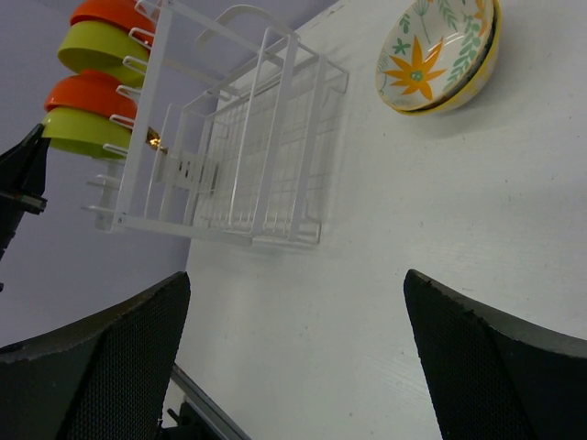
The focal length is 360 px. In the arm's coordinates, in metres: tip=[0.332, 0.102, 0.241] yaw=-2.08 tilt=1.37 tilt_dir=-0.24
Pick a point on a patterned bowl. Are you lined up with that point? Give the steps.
Patterned bowl: at (433, 48)
Where the gripper would land if lowered vertically: (531, 310)
Offset right in the image ~ -0.024 m
Offset up in the image ~ 0.267 m
Image right, in the arm's axes = (cos(yaw), sin(yaw)) = (cos(-2.08), sin(-2.08)) = (-0.487, -0.873)
Image up, in the arm's axes = (-sin(yaw), cos(yaw)) = (0.873, -0.487)
Move = offset right * image right + offset up * image up = -0.024 * (-0.487, -0.873) + 0.267 * (0.873, -0.487) = (0.245, -0.109) m
Goal = tip + move = (0.332, 0.102) + (0.245, -0.109) = (0.577, -0.007) m
Length of the move = sqrt(0.245**2 + (-0.109)**2) = 0.268 m
Lined up (within 0.02 m)? 0.268 >= 0.02, so no
